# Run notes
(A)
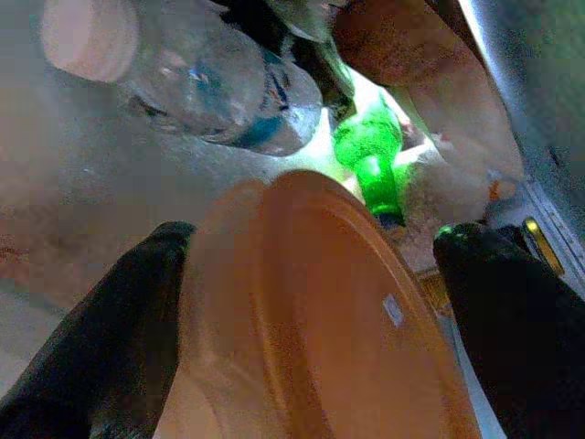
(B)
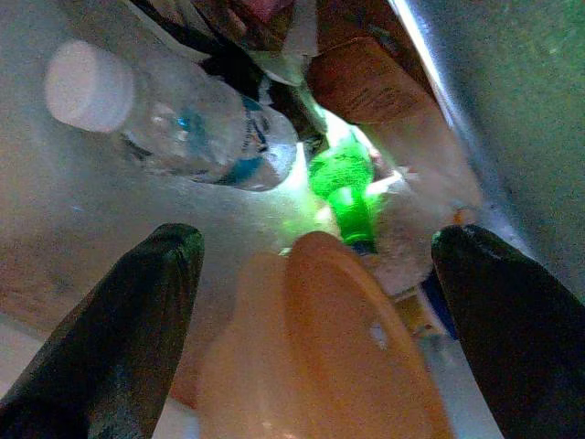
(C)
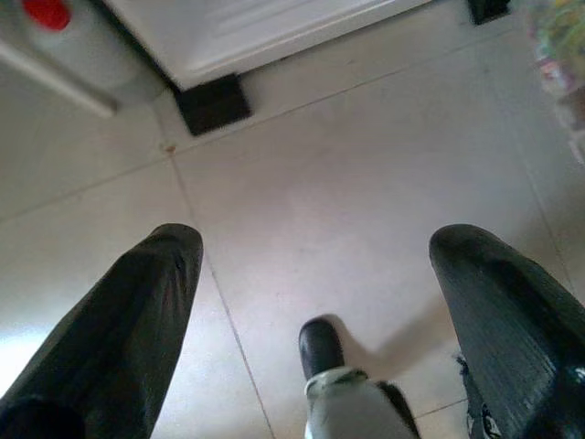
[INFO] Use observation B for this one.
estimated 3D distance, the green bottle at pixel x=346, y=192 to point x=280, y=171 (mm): 152
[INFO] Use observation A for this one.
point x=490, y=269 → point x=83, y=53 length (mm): 129
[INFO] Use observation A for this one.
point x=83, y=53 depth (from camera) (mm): 116
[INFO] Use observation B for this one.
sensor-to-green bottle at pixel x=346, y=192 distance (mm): 378
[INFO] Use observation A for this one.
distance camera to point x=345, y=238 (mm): 121
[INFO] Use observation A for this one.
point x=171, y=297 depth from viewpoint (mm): 73
